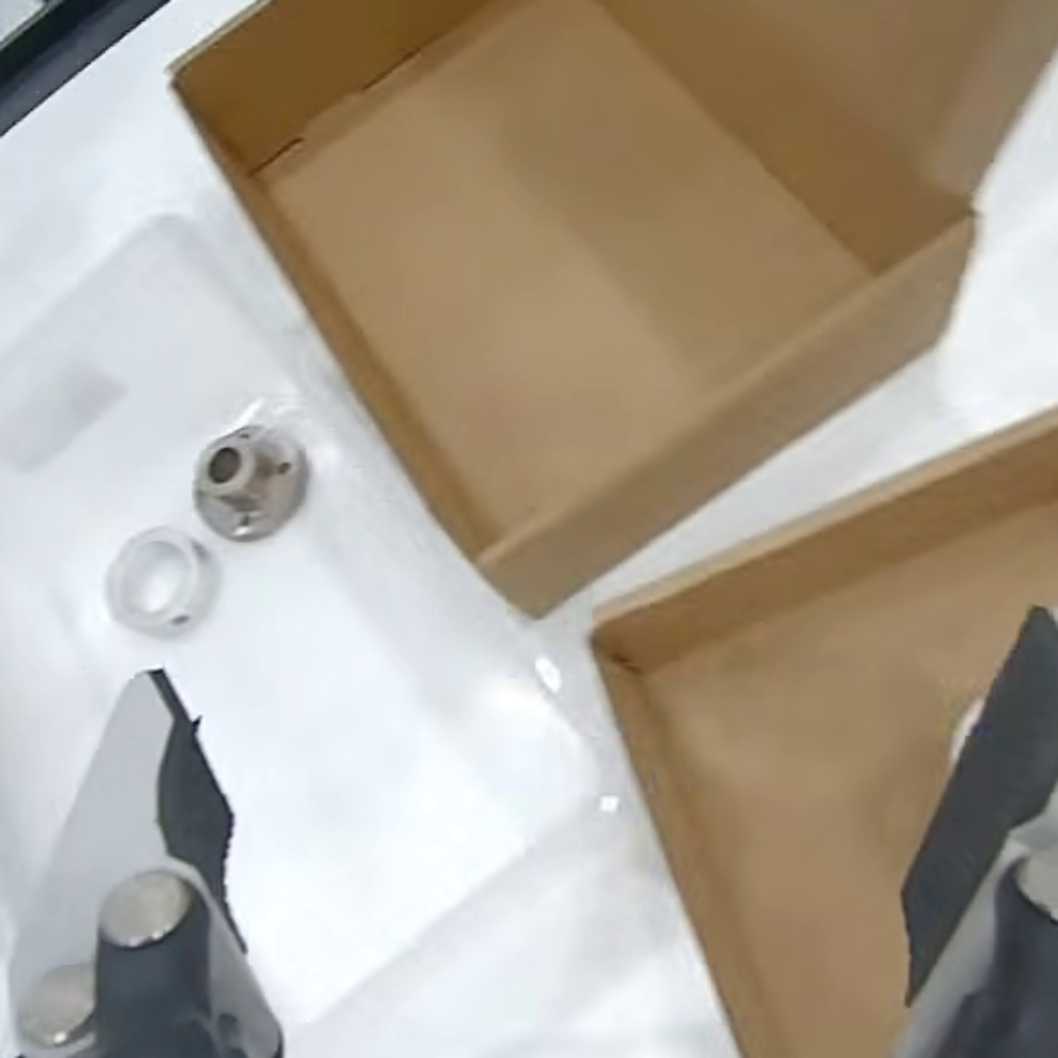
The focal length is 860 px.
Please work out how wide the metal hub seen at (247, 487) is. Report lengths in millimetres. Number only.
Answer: 50
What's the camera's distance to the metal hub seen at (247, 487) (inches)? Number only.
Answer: 15.2
